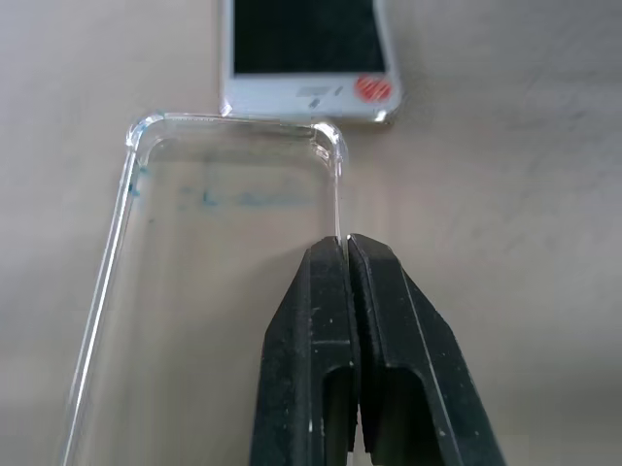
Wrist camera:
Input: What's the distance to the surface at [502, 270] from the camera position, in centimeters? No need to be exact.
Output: about 10 centimeters
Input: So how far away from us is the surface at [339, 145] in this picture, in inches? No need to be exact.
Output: about 5 inches
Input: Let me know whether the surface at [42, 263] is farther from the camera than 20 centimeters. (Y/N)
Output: N
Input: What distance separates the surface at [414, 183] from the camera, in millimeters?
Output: about 113 millimeters
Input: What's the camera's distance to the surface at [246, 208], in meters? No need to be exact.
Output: about 0.11 meters
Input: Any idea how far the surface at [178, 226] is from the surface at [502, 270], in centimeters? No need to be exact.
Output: about 9 centimeters
